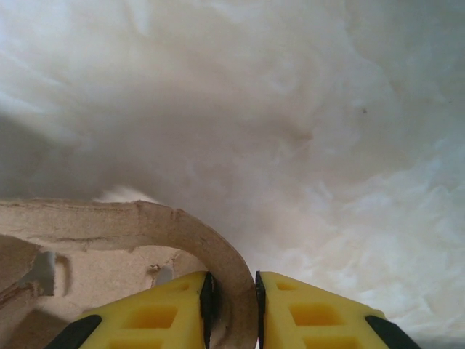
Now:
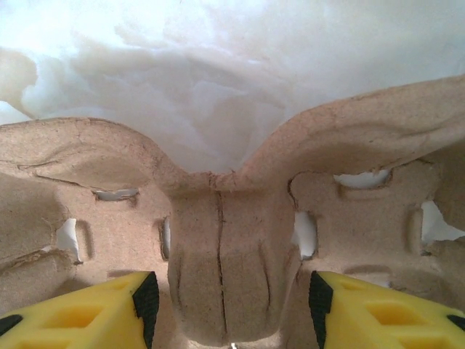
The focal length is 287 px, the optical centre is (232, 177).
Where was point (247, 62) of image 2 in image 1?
[45, 80]
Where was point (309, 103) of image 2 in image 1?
[110, 135]
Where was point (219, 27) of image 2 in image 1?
[12, 32]
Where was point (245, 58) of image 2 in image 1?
[43, 75]
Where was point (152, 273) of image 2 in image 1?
on the gripper
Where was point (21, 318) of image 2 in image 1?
on the gripper
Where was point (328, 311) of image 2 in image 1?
on the gripper
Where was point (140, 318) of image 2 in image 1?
on the gripper
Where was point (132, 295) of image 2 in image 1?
on the gripper
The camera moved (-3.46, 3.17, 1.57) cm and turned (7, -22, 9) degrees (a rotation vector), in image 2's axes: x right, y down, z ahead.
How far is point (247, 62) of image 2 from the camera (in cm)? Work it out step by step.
Match in image 1: (45, 80)
Lens distortion: small
Without the rotation = (45, 80) rotated by (-7, 22, -9) degrees = (171, 146)
Shift in y = 146 − 62 = 84 px
Pixels from centre = 146 − 177 = -31 px
Depth = (focal length × move down − pixels from centre × move ahead) ÷ shift = (287 × 3.17 − (-31) × 1.57) ÷ 84 = (909.79 − (-48.67)) ÷ 84 = 958.46 ÷ 84 = 11.4 cm
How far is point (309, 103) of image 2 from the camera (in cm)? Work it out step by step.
Match in image 1: (110, 135)
Lens distortion: small
Without the rotation = (110, 135) rotated by (-7, 22, -9) degrees = (225, 182)
Shift in x = 225 − 309 = -84 px
Pixels from centre = 225 − 232 = -7 px
Depth = (focal length × move right − pixels from centre × move ahead) ÷ shift = (287 × (-3.46) − (-7) × 1.57) ÷ (-84) = (-993.02 − (-10.99)) ÷ (-84) = -982.03 ÷ (-84) = 11.7 cm
